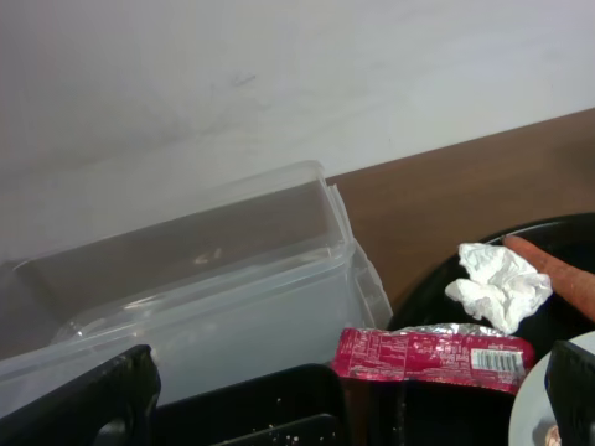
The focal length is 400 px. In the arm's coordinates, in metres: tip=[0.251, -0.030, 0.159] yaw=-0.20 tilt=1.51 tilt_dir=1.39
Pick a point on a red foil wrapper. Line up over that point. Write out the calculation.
Red foil wrapper: at (435, 357)
Going straight down, the gripper lands: below the image
Error right in the image ≈ 0.025 m
Error up in the image ≈ 0.121 m
Image right, in the arm's axes = (cos(yaw), sin(yaw)) = (cos(-0.20), sin(-0.20)) = (0.980, -0.199)
Image up, in the arm's axes = (-sin(yaw), cos(yaw)) = (0.199, 0.980)
Move = error right × image right + error up × image up = 0.025 × (0.980, -0.199) + 0.121 × (0.199, 0.980) = (0.049, 0.114) m
Target = tip + move = (0.251, -0.030) + (0.049, 0.114) = (0.300, 0.084) m
Distance to move = √(0.049² + 0.114²) = 0.124 m
Lined up before moving (within 0.02 m)? 0.124 ≥ 0.02, so no
